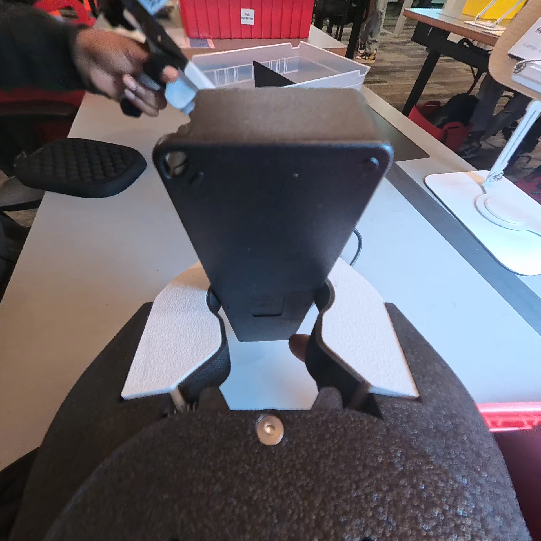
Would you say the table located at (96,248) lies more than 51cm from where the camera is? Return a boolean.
False
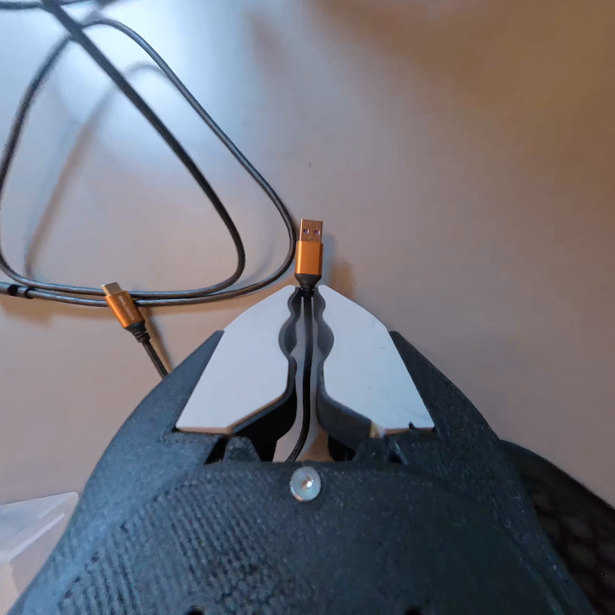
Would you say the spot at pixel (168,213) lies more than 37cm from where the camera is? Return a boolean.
False
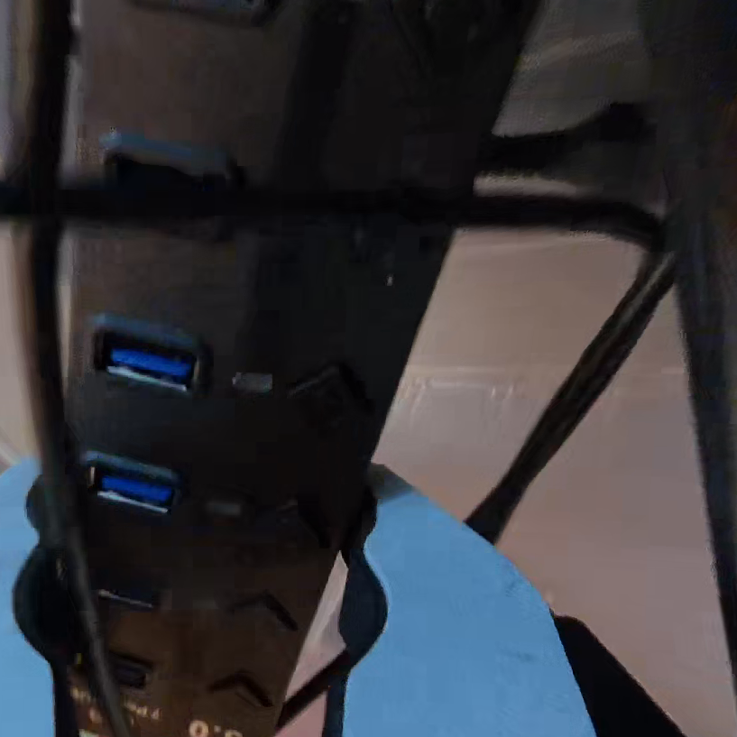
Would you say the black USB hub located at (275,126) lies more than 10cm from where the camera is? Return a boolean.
False
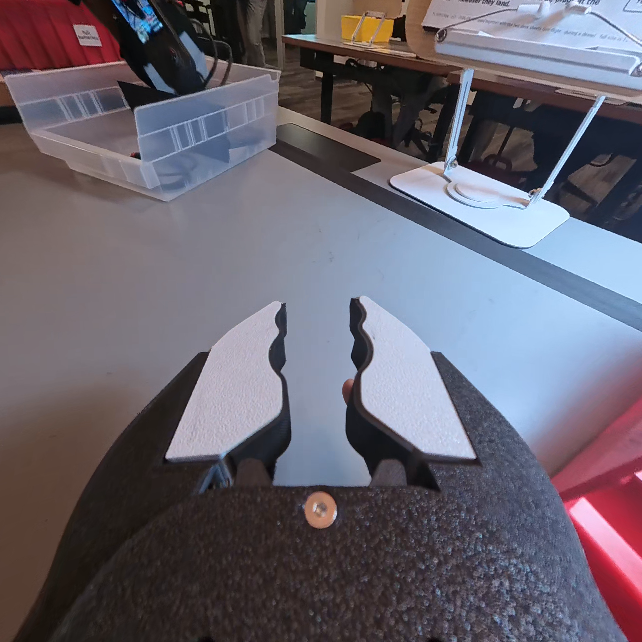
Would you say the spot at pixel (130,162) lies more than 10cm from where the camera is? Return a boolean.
True
